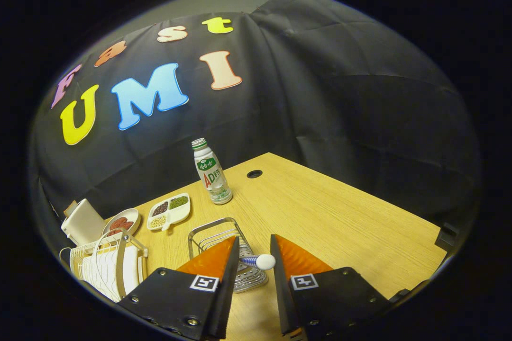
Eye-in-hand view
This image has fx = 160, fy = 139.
The physical width of the drink bottle comes out to 5.7 cm.
Measured from the camera, the drink bottle is 35.1 cm away.
The wooden table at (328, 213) is at a depth of 26.4 cm.
As the crow flies, the drink bottle at (211, 173) to the wooden table is 27.2 cm.
